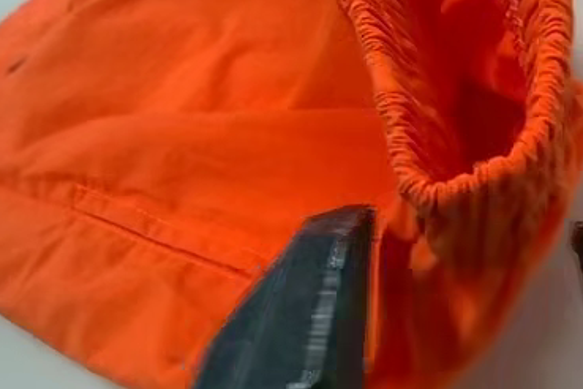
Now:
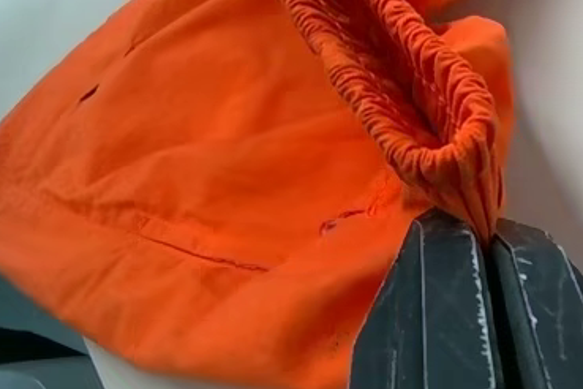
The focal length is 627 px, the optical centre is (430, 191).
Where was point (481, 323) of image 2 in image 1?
on the gripper
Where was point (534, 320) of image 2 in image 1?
on the gripper
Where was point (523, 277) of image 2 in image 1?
on the gripper
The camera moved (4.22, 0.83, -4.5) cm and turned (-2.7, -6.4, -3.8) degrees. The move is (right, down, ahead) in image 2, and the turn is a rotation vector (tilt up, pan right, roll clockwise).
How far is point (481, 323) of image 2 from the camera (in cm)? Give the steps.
In image 1: it moves with the camera, so can't triangulate
Depth by eye ≈ 6.4 cm
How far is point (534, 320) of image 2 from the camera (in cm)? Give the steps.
In image 1: it moves with the camera, so can't triangulate
Depth by eye ≈ 6.5 cm
